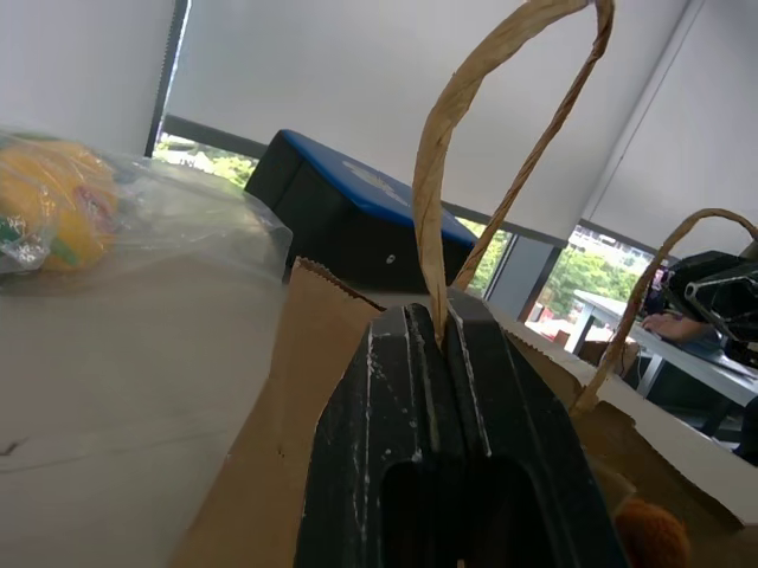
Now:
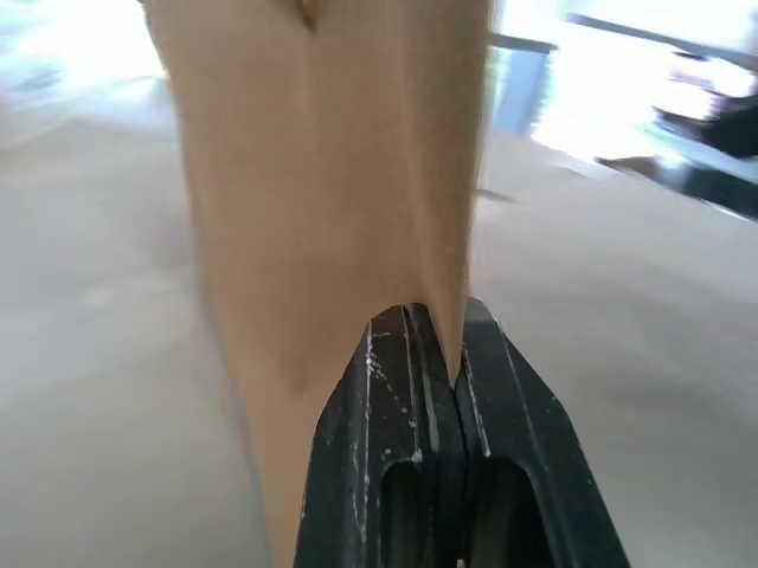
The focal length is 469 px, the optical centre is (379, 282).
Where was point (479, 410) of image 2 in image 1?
on the gripper
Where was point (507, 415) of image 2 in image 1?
on the gripper
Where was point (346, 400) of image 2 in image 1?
on the gripper
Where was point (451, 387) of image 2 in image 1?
on the gripper
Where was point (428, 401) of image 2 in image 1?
on the gripper
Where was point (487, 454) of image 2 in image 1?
on the gripper
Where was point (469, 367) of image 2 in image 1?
on the gripper
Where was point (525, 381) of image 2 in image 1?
on the gripper
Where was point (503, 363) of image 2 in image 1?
on the gripper
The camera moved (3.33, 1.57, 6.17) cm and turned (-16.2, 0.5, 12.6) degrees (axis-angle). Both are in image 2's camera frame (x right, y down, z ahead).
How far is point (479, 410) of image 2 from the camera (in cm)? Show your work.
Same point in image 1: it moves with the camera, so can't triangulate
Depth by eye ≈ 6.1 cm
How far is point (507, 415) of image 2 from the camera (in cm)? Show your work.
Same point in image 1: it moves with the camera, so can't triangulate
Depth by eye ≈ 6.1 cm
